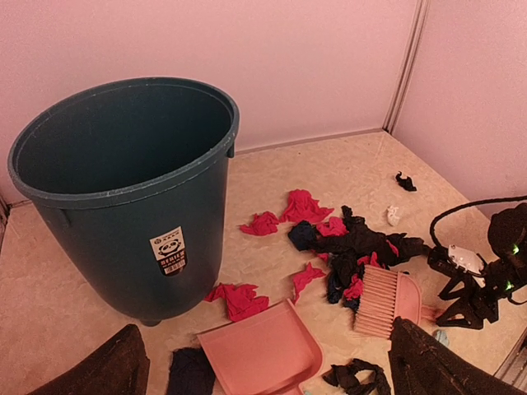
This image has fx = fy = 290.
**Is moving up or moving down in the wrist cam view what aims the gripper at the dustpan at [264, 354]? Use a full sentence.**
In the wrist camera image, pointing straight at the dustpan at [264, 354] requires the gripper to move down.

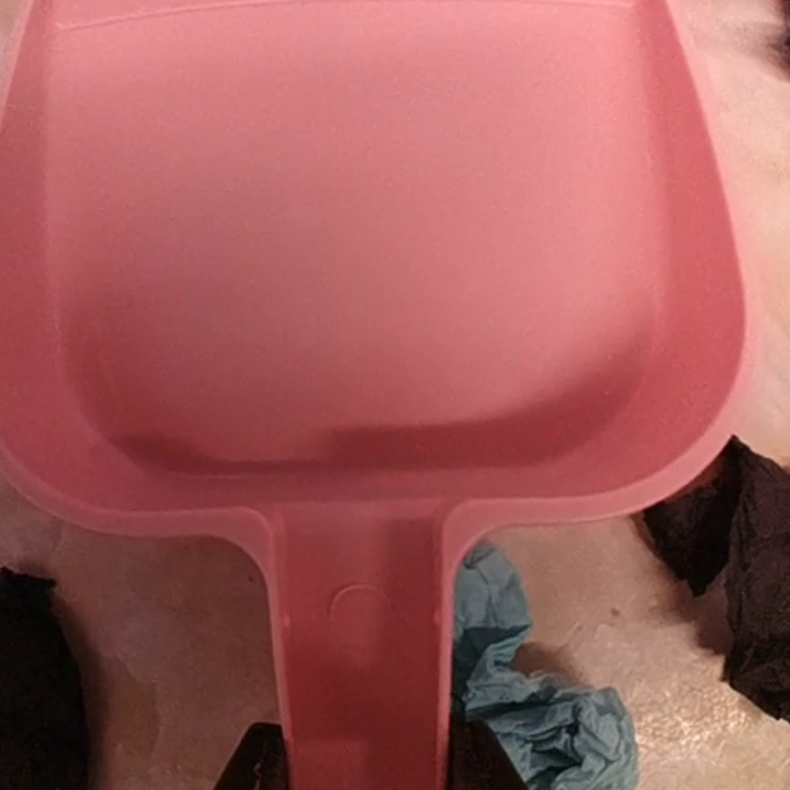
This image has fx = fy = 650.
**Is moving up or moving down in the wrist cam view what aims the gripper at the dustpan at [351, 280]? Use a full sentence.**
In the wrist camera image, pointing straight at the dustpan at [351, 280] requires the gripper to move up.

